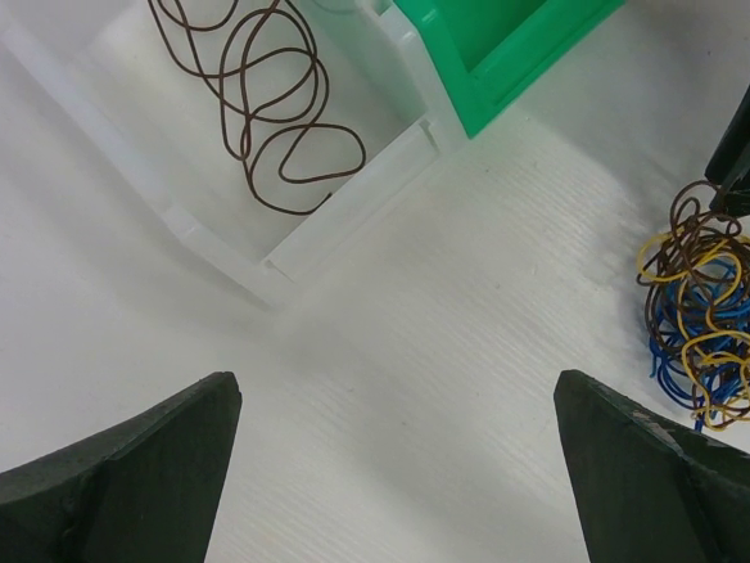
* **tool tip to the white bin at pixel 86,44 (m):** 0.256
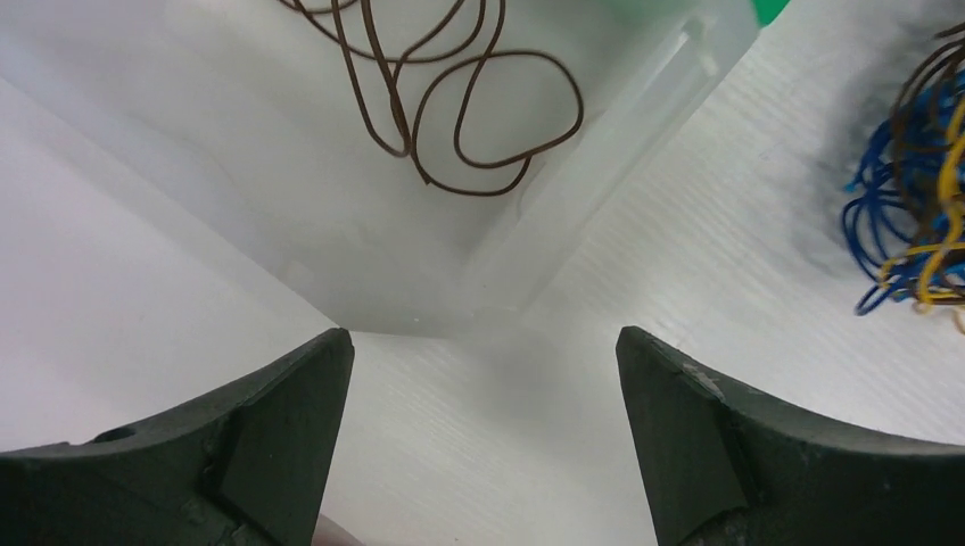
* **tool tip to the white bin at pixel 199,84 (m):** 0.144
